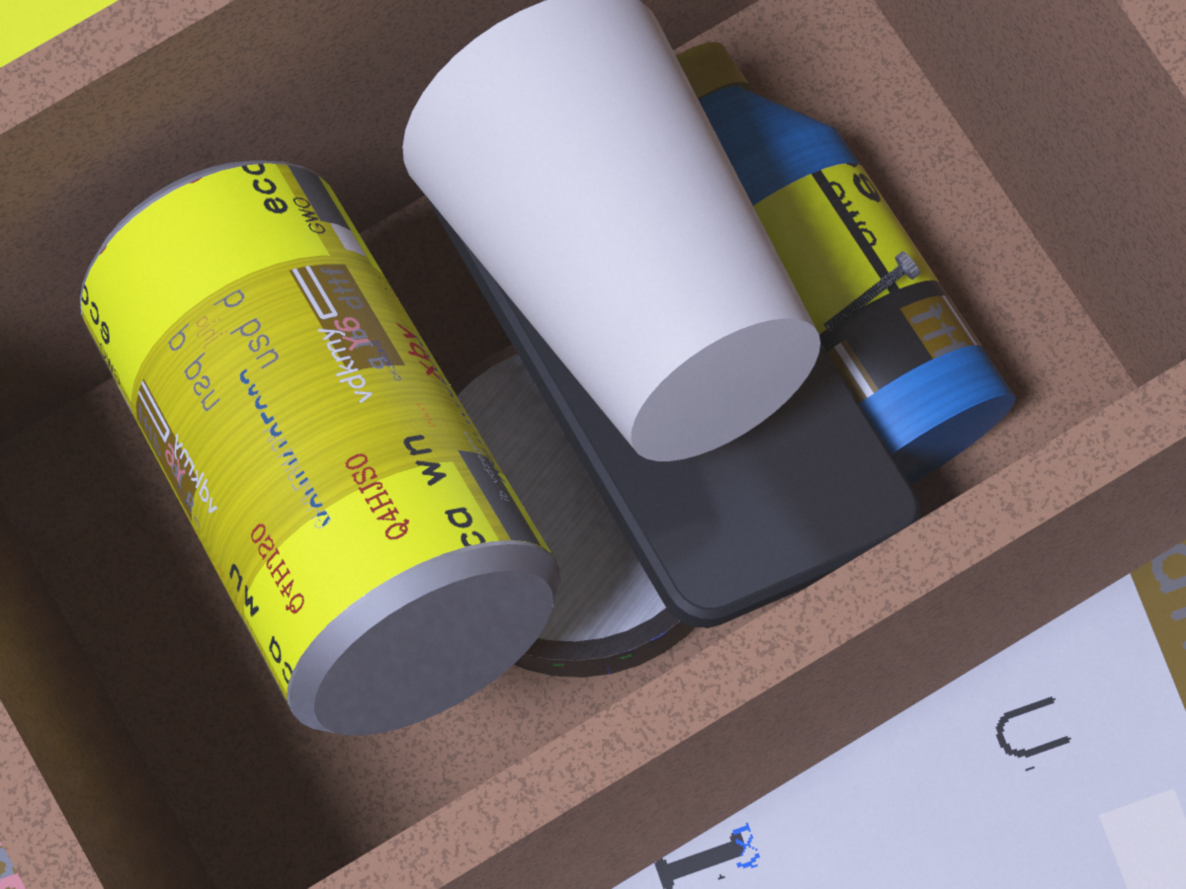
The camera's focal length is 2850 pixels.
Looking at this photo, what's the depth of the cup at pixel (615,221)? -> 24.3 in.
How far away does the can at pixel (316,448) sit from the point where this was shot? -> 23.9 in.
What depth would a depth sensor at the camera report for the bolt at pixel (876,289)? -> 27.6 in.
